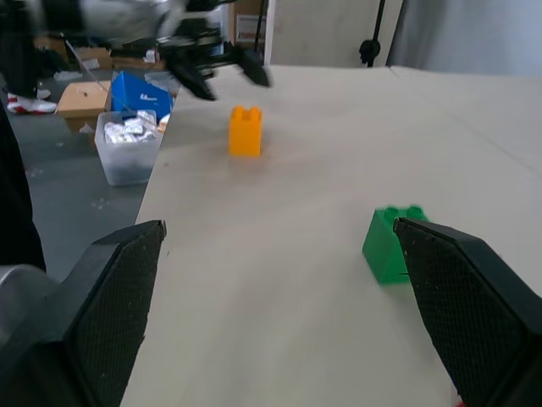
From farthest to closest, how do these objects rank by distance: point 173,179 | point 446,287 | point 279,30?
point 279,30 > point 173,179 > point 446,287

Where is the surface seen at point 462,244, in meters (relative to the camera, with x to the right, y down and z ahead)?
(0.044, 0.009, 0.074)

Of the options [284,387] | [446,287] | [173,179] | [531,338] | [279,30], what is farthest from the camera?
[279,30]

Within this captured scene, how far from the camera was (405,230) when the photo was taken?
9.7cm

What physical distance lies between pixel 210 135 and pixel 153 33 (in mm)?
117

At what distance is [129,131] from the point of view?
1423mm

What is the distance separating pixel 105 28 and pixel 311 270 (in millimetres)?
316

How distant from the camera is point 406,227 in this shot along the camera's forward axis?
0.096 meters

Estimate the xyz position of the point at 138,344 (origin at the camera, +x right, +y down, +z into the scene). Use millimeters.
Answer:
(-30, 34, 78)

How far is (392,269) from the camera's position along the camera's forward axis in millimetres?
205

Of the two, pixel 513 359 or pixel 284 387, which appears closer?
pixel 513 359

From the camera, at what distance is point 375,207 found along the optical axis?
0.909 feet

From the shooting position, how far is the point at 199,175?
302 millimetres

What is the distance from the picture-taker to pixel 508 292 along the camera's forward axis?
0.061m

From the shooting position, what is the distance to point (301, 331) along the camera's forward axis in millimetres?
181

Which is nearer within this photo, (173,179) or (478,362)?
(478,362)

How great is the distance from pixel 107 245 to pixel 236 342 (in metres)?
0.119

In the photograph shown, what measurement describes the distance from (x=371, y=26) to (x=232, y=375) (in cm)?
113.0

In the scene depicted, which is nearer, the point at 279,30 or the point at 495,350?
the point at 495,350

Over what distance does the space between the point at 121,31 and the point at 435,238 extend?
14.52 inches

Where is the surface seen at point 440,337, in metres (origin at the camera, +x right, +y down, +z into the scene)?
(0.041, 0.032, 0.078)

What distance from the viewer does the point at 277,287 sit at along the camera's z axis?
0.205m

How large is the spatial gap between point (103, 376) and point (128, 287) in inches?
0.71
